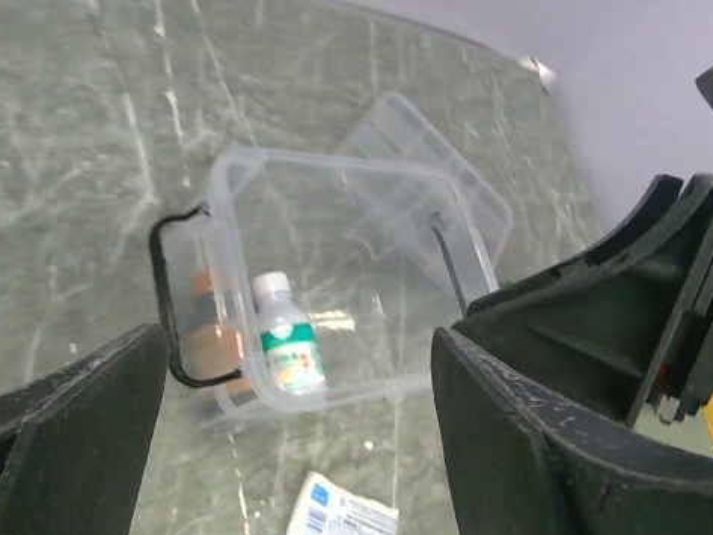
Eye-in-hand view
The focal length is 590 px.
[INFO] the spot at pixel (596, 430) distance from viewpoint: 0.089 m
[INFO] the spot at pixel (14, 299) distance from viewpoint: 0.365 m
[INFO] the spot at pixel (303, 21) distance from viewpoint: 0.642 m
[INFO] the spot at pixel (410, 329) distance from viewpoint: 0.554 m
